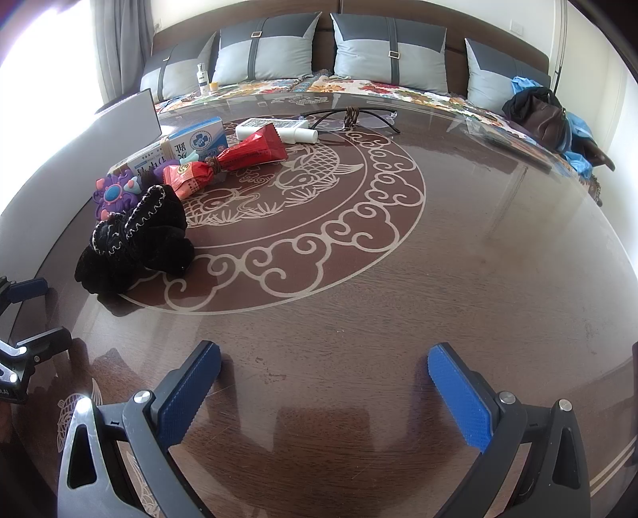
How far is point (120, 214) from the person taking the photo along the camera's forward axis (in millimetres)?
118

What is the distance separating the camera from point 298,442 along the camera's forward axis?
0.291 ft

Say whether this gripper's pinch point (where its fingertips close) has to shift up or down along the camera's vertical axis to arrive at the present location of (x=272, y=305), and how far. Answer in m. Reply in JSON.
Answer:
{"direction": "up", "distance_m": 0.019}

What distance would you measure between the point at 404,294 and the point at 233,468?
0.128 meters

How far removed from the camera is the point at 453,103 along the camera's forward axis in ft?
2.458

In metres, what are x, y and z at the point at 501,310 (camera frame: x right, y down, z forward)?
(0.114, 0.024, 0.125)

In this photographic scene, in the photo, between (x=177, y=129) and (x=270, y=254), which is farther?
(x=177, y=129)

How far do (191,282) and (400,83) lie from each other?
47.69 inches

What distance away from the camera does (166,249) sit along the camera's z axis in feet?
0.409

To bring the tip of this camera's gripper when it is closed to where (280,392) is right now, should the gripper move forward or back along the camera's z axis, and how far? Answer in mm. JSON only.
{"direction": "back", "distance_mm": 26}

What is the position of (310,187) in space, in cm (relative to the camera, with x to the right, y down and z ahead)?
(-1.0, -7.0, 19.3)

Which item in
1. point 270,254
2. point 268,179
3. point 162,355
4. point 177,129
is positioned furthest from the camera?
point 177,129

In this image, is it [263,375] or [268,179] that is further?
[268,179]

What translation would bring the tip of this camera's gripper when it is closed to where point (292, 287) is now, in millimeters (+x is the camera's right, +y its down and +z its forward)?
(-18, -28, 7)

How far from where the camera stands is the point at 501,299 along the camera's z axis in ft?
0.428

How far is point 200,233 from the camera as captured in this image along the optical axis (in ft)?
0.537

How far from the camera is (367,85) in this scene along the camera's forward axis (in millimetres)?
780

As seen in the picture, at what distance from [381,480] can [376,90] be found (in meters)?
1.046

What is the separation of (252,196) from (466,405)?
0.643 feet

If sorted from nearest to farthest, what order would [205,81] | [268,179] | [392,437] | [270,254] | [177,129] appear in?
[392,437] < [270,254] < [268,179] < [177,129] < [205,81]

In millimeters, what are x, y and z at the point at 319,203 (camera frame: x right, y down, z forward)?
(-2, -52, 181)

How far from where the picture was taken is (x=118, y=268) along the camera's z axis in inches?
4.64

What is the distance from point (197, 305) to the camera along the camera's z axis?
0.423 feet

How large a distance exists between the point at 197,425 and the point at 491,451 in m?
0.119

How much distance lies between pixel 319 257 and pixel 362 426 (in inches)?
3.86

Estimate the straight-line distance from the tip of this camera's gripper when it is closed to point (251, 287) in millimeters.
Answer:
51

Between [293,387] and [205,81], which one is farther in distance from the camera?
[205,81]
